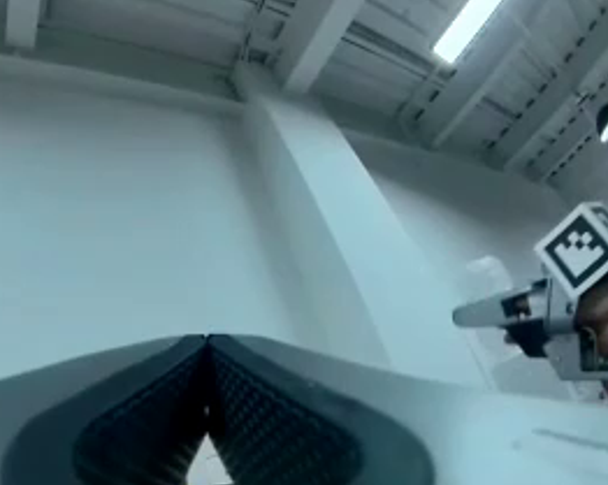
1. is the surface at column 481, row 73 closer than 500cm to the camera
Yes.
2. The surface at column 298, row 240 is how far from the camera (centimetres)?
159.7cm.
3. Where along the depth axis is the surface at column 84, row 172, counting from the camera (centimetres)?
118.8cm.
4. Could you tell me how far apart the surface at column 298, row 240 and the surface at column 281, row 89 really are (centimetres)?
107.2cm.
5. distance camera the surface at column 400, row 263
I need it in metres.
1.564m.
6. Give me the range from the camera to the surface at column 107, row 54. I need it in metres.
1.511m.
